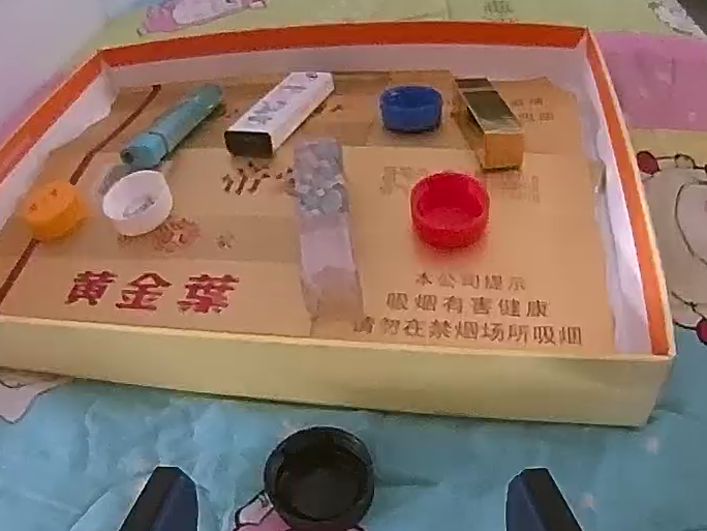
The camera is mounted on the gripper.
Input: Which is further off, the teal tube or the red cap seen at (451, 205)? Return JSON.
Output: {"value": "teal tube"}
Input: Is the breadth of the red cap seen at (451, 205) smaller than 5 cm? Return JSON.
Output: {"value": true}
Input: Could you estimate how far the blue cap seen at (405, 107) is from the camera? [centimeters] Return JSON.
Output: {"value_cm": 29.9}
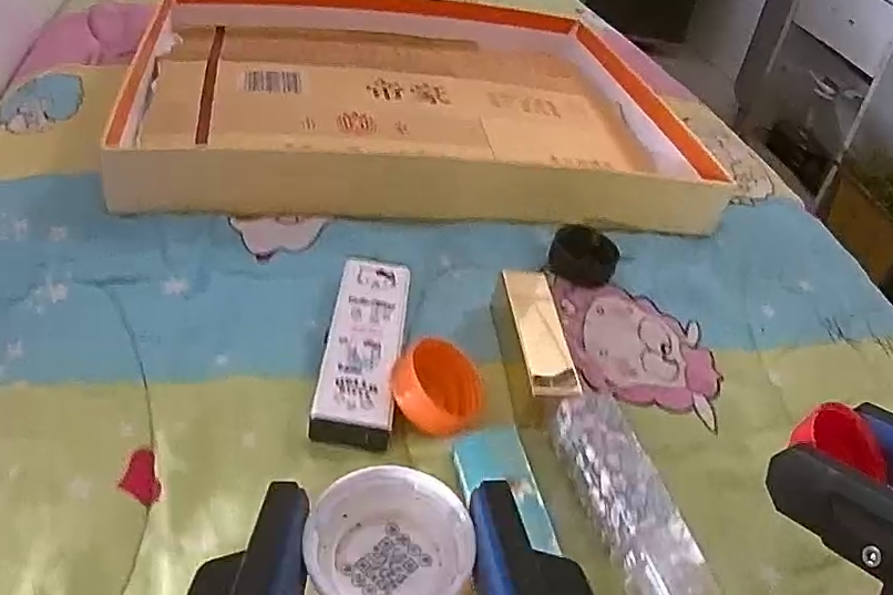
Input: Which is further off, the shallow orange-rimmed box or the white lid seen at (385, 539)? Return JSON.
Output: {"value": "shallow orange-rimmed box"}
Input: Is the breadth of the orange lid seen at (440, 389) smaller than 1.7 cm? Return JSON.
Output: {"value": false}
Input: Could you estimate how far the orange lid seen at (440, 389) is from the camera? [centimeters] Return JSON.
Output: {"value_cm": 21.9}
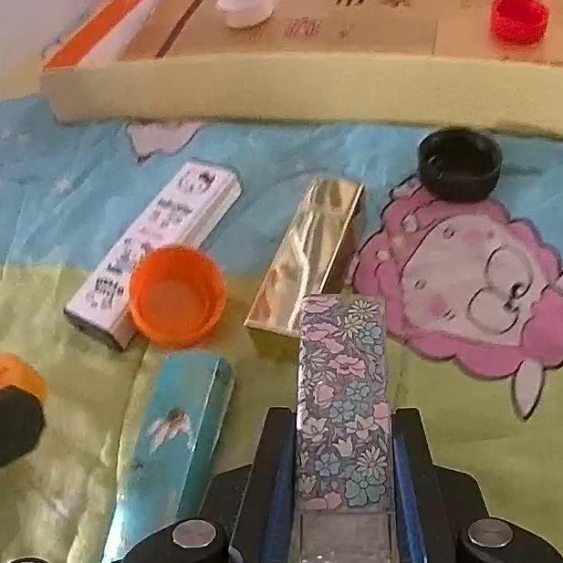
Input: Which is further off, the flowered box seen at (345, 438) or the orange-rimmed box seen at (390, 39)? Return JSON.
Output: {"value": "orange-rimmed box"}
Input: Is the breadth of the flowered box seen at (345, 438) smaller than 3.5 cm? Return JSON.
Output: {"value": true}
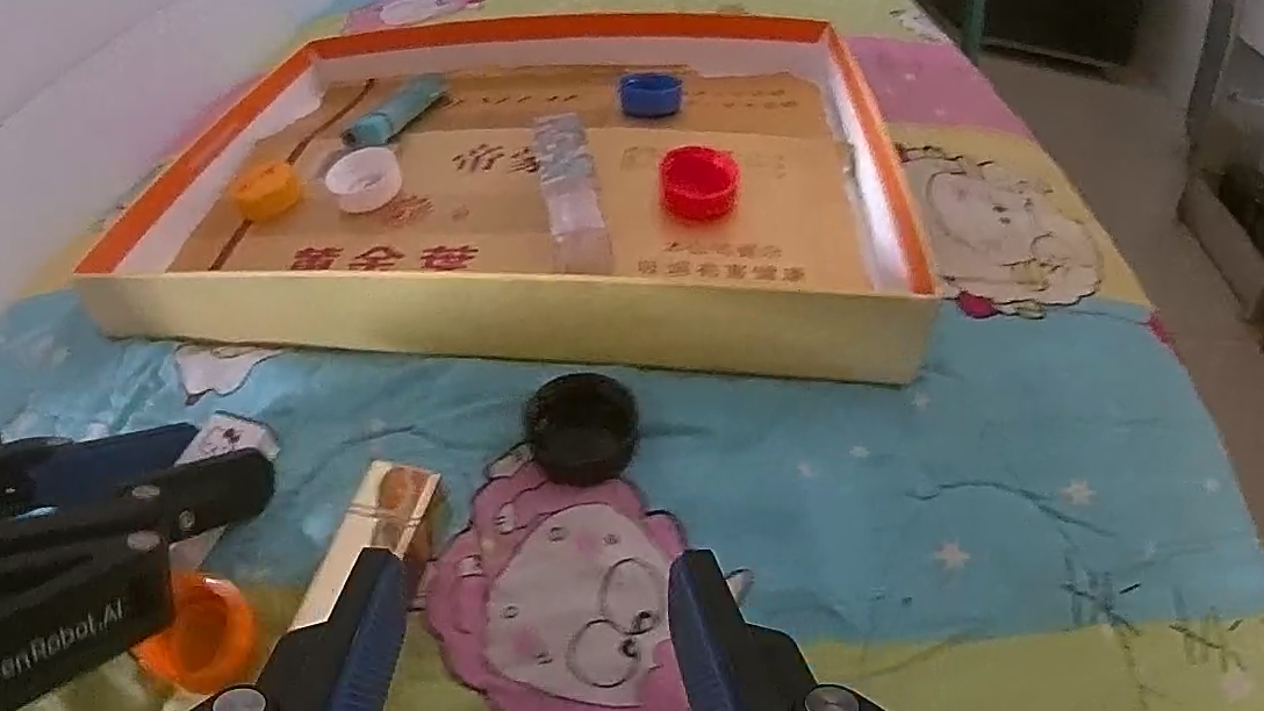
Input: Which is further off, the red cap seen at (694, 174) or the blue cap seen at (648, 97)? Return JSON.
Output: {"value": "blue cap"}
